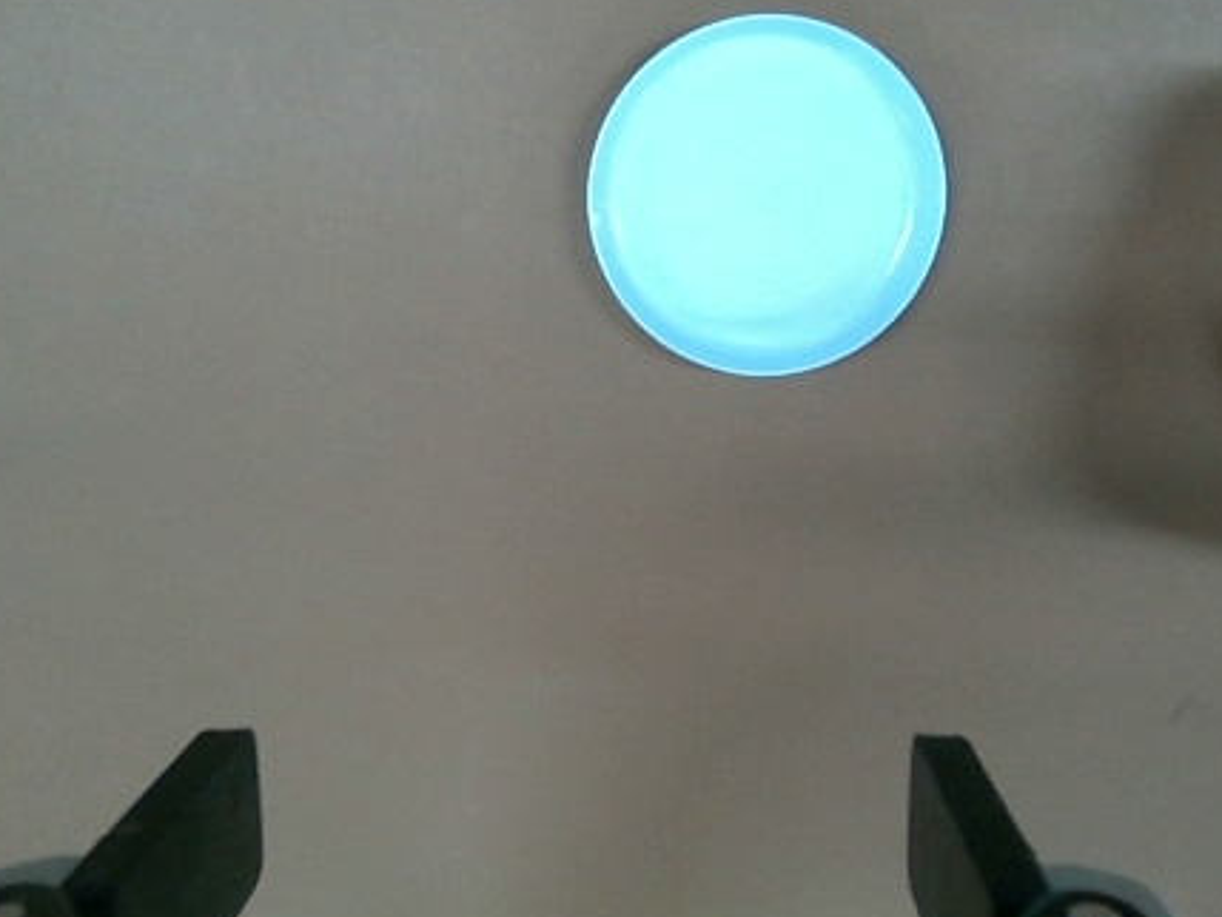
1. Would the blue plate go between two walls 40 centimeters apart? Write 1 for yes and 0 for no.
1
